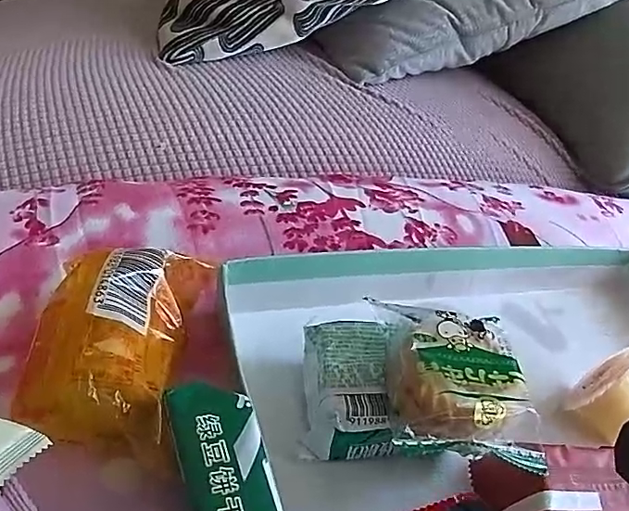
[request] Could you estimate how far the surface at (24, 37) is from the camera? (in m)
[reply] Roughly 0.520 metres from the viewpoint.
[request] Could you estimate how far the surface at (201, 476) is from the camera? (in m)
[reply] Roughly 0.156 metres from the viewpoint.
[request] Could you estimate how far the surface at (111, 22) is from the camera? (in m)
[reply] Roughly 0.558 metres from the viewpoint.
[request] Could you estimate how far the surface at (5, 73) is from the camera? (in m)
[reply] Roughly 0.434 metres from the viewpoint.
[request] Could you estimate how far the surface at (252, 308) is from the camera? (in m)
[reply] Roughly 0.263 metres from the viewpoint.
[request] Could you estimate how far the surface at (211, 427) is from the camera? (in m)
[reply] Roughly 0.170 metres from the viewpoint.
